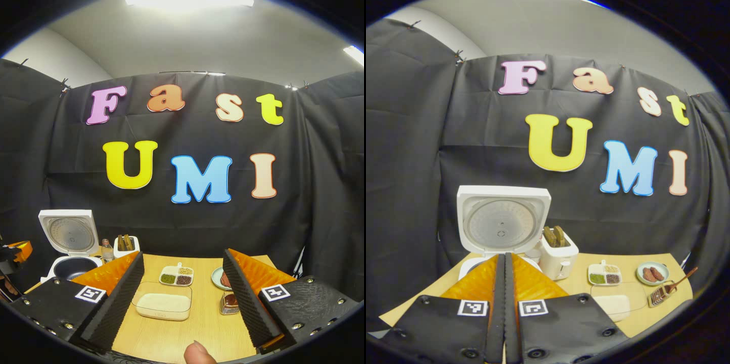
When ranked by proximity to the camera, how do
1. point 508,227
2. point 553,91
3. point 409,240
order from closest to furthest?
1. point 508,227
2. point 409,240
3. point 553,91

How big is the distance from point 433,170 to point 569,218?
0.849 meters

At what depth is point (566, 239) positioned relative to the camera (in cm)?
66.9

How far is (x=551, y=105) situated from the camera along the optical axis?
2.808 feet

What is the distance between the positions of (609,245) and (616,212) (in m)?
0.244

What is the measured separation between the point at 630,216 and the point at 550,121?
778 mm

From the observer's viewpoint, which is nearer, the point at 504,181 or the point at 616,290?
the point at 616,290

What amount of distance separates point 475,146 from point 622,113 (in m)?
0.920

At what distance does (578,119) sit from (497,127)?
464 mm

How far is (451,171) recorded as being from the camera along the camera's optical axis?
0.839 m

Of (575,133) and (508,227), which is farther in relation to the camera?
(575,133)

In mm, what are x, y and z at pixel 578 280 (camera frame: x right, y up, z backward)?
(170, -490, -605)

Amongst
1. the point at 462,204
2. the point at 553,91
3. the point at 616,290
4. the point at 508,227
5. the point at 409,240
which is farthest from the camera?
the point at 553,91

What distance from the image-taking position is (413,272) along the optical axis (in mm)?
563

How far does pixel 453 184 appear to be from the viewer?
0.844m

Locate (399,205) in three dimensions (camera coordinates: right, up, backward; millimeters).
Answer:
(-710, -132, -538)

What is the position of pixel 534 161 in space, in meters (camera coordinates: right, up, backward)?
(-0.071, 0.120, -0.861)

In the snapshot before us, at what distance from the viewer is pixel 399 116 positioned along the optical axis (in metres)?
0.484

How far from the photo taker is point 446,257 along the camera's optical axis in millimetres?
873

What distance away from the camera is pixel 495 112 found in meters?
0.852

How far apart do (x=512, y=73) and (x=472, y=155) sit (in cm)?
70.4

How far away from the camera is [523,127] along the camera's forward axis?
33.71 inches

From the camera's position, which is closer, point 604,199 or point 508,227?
point 508,227
